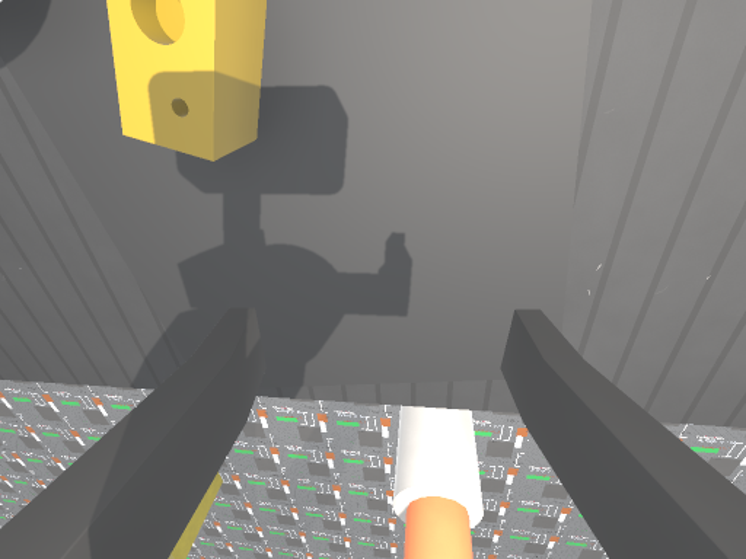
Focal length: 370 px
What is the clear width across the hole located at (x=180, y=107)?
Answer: 0.8 cm
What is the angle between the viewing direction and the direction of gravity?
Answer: 33 deg
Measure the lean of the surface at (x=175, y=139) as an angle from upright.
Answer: 90 deg
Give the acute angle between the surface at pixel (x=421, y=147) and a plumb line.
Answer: 90 deg
